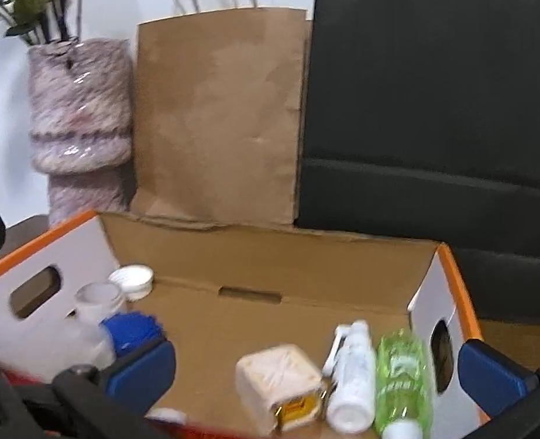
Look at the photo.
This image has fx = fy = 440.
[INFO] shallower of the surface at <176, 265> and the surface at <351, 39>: The surface at <351, 39>
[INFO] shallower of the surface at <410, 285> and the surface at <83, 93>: The surface at <410, 285>
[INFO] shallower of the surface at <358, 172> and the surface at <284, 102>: The surface at <358, 172>
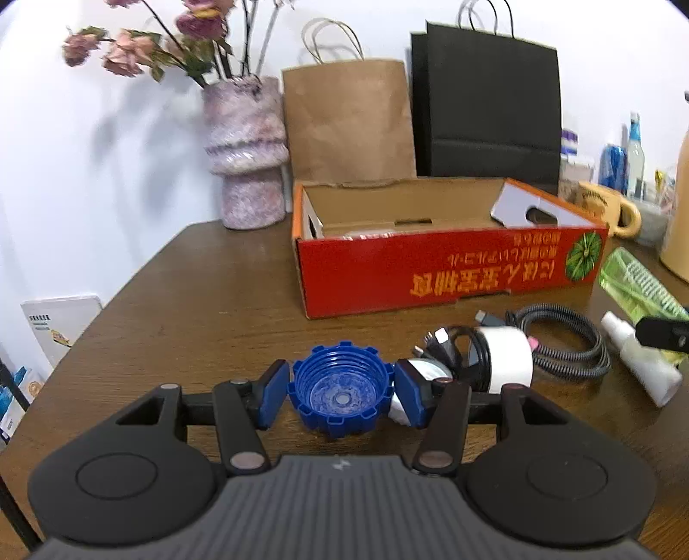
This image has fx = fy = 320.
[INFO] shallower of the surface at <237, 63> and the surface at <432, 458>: The surface at <432, 458>
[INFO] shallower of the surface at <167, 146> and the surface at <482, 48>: The surface at <482, 48>
